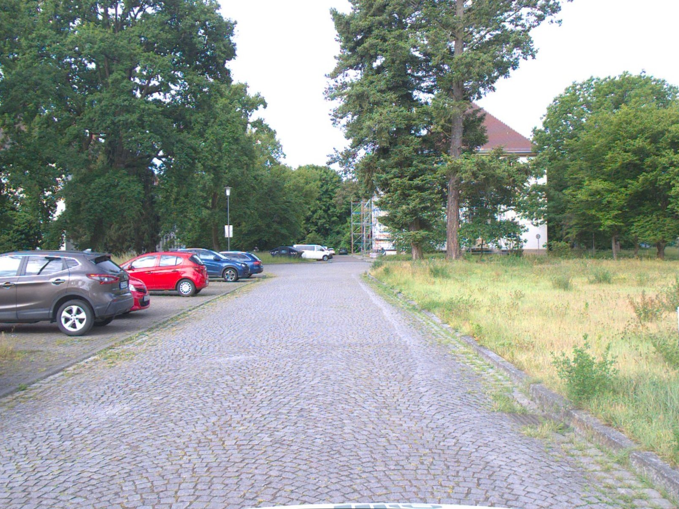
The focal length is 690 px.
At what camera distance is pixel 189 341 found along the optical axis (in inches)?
484

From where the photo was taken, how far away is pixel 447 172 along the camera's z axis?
139 ft

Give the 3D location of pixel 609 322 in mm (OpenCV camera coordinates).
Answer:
(4840, 1164, 12215)

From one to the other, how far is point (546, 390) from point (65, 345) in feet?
29.1

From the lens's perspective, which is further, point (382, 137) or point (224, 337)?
point (382, 137)

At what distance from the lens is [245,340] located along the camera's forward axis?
11.9 metres

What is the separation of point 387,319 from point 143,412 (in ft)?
28.7

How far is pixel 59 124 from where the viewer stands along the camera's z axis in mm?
53165

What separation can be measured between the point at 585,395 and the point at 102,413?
4.81 meters

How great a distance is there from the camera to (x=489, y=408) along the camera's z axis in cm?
702

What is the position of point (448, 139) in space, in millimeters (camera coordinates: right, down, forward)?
(7857, -7855, 49006)

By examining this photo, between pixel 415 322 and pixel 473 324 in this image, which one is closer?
pixel 473 324

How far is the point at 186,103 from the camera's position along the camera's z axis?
6159 cm

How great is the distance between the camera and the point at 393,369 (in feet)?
29.4

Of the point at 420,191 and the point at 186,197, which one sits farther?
the point at 186,197

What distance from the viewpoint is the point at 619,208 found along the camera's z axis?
5027 cm

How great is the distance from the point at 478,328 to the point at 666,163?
3977 cm

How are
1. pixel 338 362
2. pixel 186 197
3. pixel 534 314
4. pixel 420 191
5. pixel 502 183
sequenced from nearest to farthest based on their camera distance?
pixel 338 362, pixel 534 314, pixel 502 183, pixel 420 191, pixel 186 197

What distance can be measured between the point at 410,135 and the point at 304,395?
1592 inches

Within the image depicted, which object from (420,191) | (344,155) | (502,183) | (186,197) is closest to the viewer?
(502,183)

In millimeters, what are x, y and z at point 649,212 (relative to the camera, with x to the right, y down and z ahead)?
(22639, -2902, 49621)

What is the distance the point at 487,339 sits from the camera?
1087cm

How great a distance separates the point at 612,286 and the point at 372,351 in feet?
49.6
